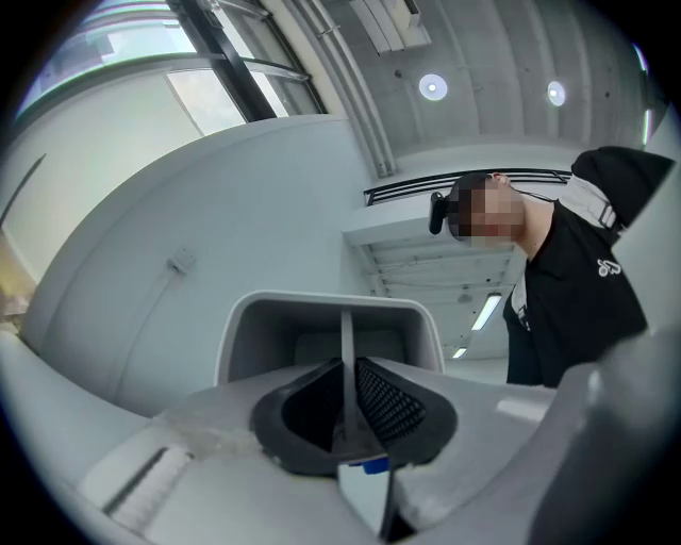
<question>I'd like the distance from the camera to the spot at (405,146).</question>
<answer>2.74 m</answer>
<question>I'd like the distance from the camera to the spot at (431,273).</question>
<answer>2.02 m</answer>
<question>I'd like the distance from the camera to the spot at (434,294).</question>
<answer>2.32 m</answer>
<question>I'd like the distance from the camera to the spot at (374,133).</question>
<answer>2.40 m</answer>
<question>I'd like the distance from the camera to the spot at (417,176).</question>
<answer>2.53 m</answer>
<question>I'd like the distance from the camera to the spot at (198,324).</question>
<answer>0.47 m</answer>
<question>What is the distance between the camera and the spot at (322,193)?</question>
<answer>1.32 m</answer>
